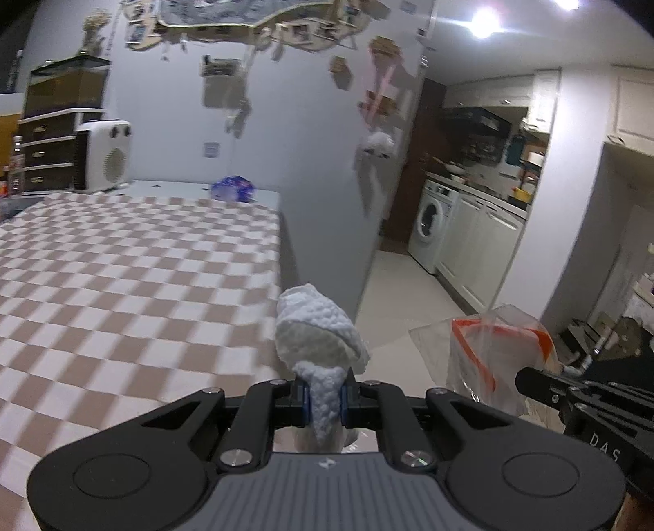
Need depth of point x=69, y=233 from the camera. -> 452 mm
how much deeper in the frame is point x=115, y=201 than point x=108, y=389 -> 435 mm
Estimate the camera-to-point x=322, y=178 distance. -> 1037 mm
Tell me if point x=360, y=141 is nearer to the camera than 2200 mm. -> Yep
